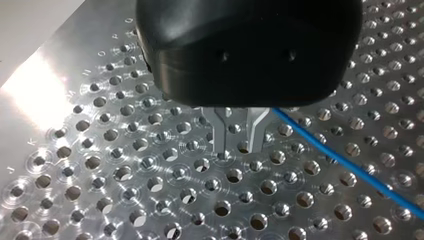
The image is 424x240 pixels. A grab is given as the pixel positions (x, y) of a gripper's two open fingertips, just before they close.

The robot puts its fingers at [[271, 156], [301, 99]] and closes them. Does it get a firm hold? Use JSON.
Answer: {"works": true}

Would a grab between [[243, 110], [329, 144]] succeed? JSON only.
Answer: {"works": true}

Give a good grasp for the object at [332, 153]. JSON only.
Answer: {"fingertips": [[270, 146], [303, 108]]}

